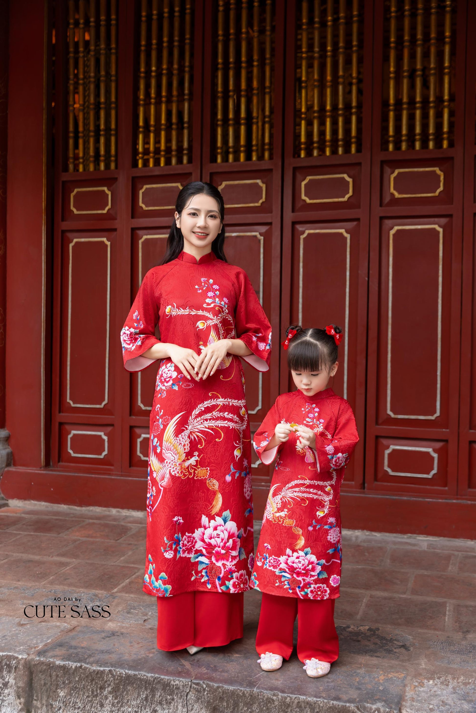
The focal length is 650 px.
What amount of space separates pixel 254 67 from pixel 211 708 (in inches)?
155

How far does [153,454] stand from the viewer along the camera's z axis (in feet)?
8.30

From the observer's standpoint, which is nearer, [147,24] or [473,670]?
[473,670]

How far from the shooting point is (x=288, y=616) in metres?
2.38

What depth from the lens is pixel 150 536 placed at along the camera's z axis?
252 centimetres

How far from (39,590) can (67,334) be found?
2195 mm

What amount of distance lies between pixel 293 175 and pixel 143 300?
2.22 metres

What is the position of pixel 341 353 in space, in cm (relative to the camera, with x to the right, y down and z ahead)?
(69, -2, 434)

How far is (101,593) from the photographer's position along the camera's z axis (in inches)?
122

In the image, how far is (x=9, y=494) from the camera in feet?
15.8

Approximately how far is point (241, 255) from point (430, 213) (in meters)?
1.28

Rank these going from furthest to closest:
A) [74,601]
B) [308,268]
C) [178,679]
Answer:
[308,268], [74,601], [178,679]

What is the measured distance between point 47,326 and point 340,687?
3483mm

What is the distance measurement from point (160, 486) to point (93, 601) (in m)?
0.89

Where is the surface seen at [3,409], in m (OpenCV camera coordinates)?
(-1.78, 0.41, 4.93)

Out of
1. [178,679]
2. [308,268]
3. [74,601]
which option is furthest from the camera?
[308,268]

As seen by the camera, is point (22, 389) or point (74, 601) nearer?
point (74, 601)

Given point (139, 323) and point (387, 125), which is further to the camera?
point (387, 125)

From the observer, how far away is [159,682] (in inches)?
90.7

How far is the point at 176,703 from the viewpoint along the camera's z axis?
7.48ft

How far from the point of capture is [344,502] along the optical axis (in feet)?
13.9

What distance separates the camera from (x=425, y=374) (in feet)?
13.8

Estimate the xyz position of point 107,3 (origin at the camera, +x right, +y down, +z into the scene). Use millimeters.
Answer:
(-968, -2622, 4809)
